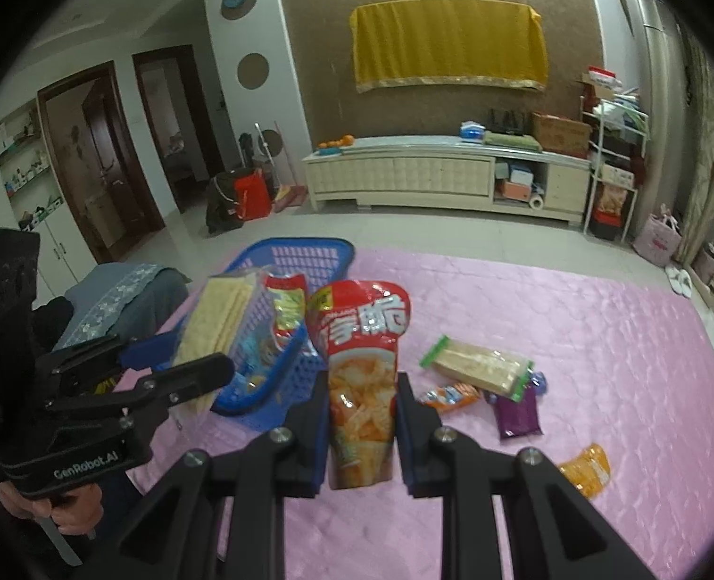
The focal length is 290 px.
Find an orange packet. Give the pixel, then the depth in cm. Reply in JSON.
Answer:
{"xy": [450, 395], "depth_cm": 29.0}

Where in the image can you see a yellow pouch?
(586, 471)

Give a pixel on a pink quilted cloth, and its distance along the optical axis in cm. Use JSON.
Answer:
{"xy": [525, 315], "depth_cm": 38.1}

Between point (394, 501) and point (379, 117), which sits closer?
point (394, 501)

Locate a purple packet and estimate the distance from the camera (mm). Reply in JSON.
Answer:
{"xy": [518, 412], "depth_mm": 261}

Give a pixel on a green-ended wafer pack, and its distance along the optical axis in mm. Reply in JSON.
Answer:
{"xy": [478, 365], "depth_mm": 308}

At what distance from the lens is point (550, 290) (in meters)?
0.41

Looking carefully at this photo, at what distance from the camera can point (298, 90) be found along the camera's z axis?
156.0 centimetres

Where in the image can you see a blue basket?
[285, 395]

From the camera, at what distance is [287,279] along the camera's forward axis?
0.41m

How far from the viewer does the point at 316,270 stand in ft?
1.31

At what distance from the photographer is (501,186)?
53.39 inches

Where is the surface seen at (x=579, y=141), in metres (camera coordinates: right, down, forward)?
(1.137, -0.789, 1.008)

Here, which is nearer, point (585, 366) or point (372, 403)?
point (372, 403)

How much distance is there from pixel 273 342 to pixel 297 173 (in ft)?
6.27

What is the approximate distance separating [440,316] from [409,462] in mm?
357

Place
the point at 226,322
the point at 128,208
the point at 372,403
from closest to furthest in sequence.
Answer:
the point at 372,403 → the point at 226,322 → the point at 128,208

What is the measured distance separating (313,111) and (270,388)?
1.96 metres

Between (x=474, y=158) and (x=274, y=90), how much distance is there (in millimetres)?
1378

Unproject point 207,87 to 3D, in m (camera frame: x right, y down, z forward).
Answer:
(-1.659, -2.280, 2.295)

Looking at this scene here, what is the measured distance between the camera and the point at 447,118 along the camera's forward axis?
1445 mm

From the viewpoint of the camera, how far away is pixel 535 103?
1.16m

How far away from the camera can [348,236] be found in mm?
1479
